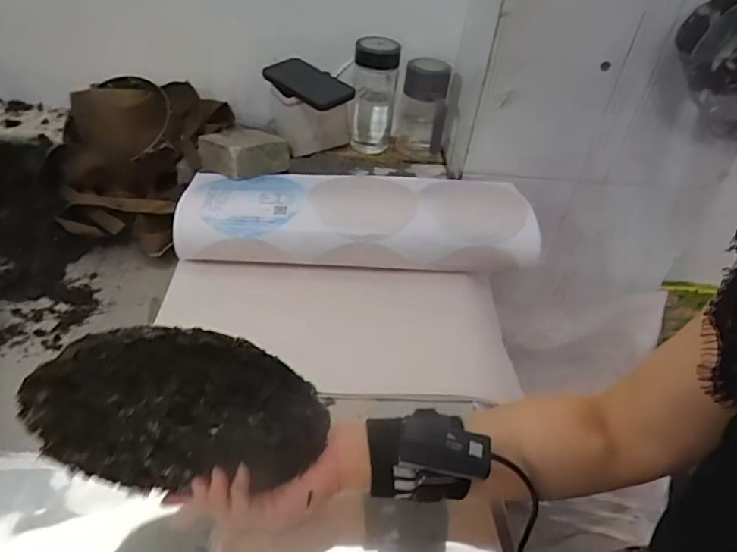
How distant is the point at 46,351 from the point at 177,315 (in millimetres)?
153

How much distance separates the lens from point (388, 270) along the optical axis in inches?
29.55

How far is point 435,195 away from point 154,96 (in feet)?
1.520

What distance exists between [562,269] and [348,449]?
69.1 cm

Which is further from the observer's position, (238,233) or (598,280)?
(598,280)

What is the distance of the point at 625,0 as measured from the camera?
741 millimetres

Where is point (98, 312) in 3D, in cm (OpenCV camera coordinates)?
(-33.3, 4.5, 63.7)

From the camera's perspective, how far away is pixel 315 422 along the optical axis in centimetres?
36.7

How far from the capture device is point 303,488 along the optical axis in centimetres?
40.9

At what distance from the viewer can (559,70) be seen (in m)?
0.800

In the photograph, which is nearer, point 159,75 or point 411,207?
point 411,207

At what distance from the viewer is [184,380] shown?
32.6cm

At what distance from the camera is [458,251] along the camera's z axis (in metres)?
0.723

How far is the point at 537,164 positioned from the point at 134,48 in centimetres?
69.1

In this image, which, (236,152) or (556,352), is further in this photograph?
(556,352)

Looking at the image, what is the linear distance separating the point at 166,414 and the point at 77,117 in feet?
2.086

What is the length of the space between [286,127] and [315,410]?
63.1 cm

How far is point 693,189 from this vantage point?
88.6 cm

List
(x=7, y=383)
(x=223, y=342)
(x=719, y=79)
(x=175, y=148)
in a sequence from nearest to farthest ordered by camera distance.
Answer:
(x=223, y=342) → (x=7, y=383) → (x=719, y=79) → (x=175, y=148)

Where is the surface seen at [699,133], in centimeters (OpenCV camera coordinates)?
(51.6, -22.3, 80.6)

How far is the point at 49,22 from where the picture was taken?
0.834m

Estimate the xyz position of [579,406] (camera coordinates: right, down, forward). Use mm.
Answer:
(181, 111, 443)

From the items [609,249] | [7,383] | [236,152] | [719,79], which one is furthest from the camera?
[609,249]
